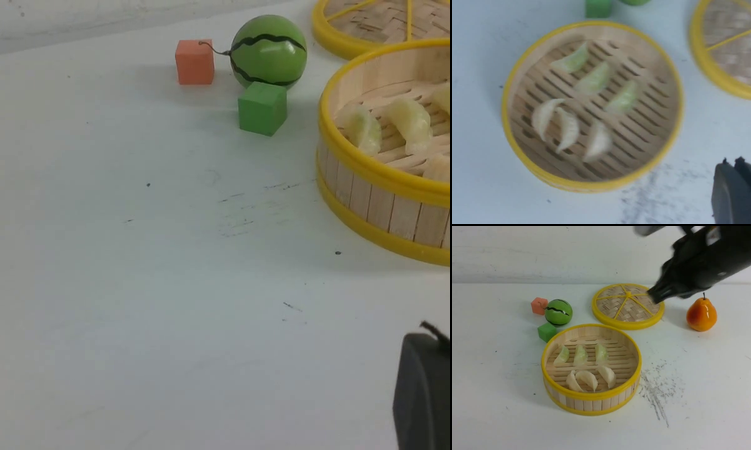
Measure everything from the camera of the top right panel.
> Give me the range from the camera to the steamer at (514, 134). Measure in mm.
about 368 millimeters
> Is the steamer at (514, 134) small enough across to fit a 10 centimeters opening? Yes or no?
no
